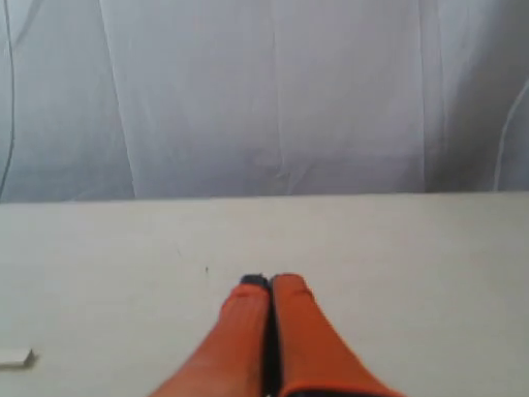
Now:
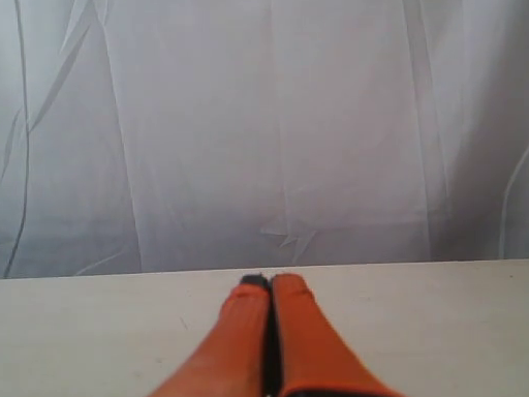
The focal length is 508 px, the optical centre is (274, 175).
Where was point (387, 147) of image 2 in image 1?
[387, 76]
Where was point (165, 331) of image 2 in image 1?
[159, 257]
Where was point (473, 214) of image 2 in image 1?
[470, 147]
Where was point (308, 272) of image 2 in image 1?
[302, 202]
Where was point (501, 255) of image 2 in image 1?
[496, 186]
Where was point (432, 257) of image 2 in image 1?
[426, 189]
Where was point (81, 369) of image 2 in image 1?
[75, 293]
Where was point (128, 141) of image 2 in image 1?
[117, 64]
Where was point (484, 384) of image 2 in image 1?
[472, 312]
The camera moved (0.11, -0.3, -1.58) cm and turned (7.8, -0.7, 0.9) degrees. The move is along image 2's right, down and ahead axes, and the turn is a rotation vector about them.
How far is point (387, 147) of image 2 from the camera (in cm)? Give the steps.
In image 1: (387, 76)
Lens distortion: small
Without the rotation = (387, 76) rotated by (-7.8, 0.7, -0.9) degrees = (391, 144)
Shift in x = 391 - 387 = 4 px, too small to triangulate
Depth ≈ 78.4 cm
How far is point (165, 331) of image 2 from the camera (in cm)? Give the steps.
In image 1: (159, 257)
Lens distortion: small
Without the rotation = (159, 257) rotated by (-7.8, 0.7, -0.9) degrees = (164, 332)
Shift in x = 164 - 165 = -1 px, too small to triangulate
Depth ≈ 58.0 cm
